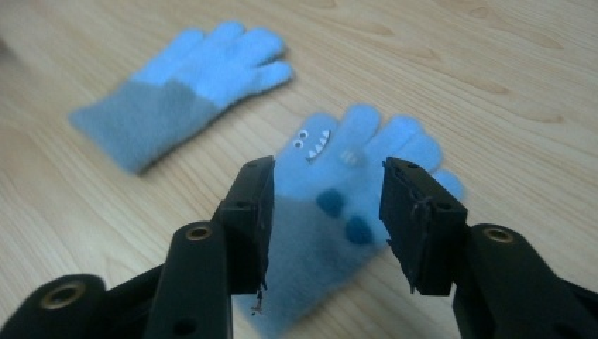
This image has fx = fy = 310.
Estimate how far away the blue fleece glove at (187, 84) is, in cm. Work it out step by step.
Real size ≈ 12.5 cm
Edges: (95, 142), (273, 32)
Size in pixels = sqrt((273 - 95)^2 + (142 - 32)^2) = 209 px
Distance from the camera = focal length * real size / size in pixels = 310 * 12.5 / 209 = 18.5 cm
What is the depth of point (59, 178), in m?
0.176
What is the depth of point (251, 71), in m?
0.190
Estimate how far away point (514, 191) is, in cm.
16.1
